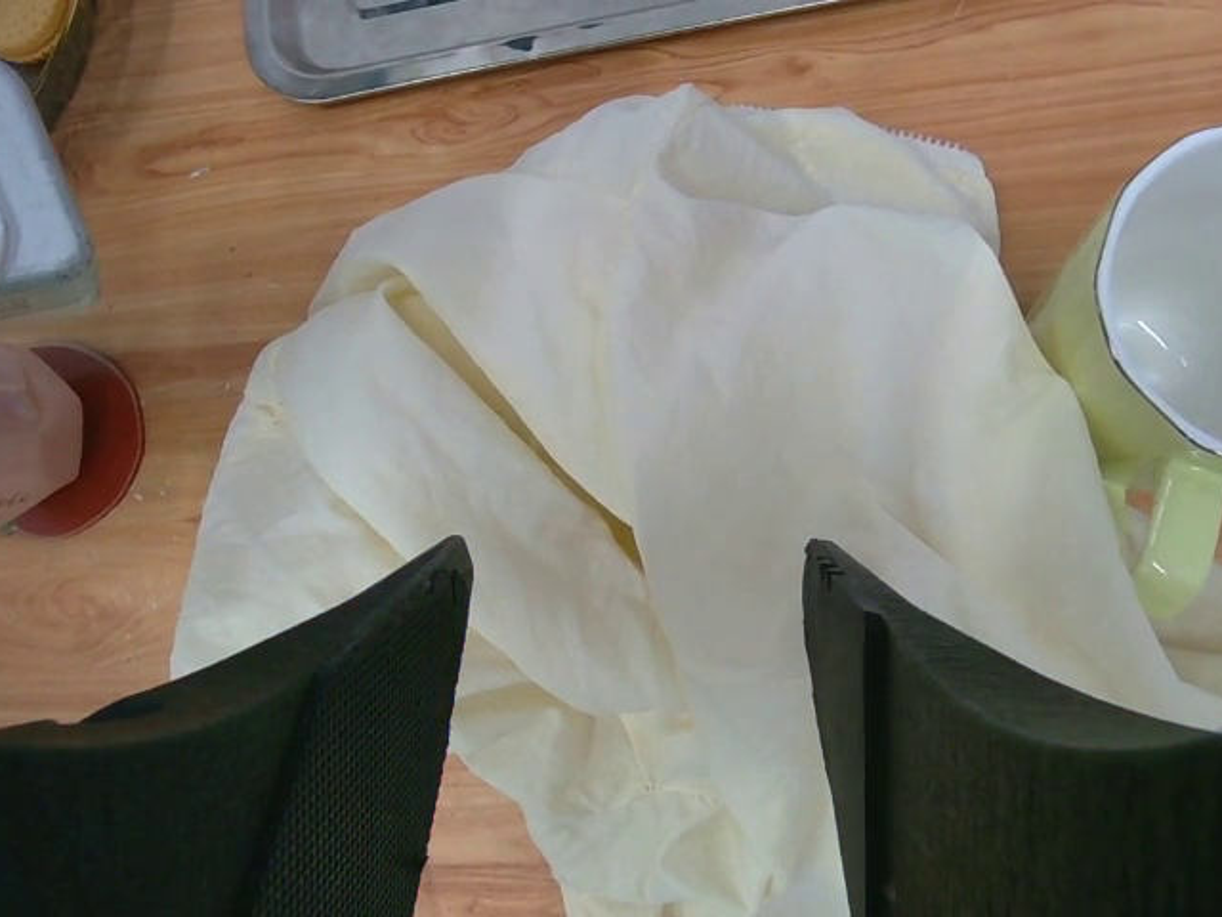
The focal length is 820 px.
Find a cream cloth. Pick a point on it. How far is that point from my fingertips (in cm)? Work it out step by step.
Where the fingertips would meet: at (639, 562), depth ≈ 14.9 cm
Cream cloth: at (694, 310), depth ≈ 22.4 cm
Forward = object depth - fingertip depth = 22.4 - 14.9 = 7.5 cm
Right of the fingertips ≈ 1.2 cm
Down from the fingertips ≈ -5.8 cm
Straight-line distance = sqrt(forward^2 + right^2 + down^2) = sqrt(7.5^2 + 1.2^2 + (-5.8)^2) = 9.6 cm
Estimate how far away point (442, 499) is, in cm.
22.4
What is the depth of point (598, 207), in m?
0.241
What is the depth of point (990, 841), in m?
0.064
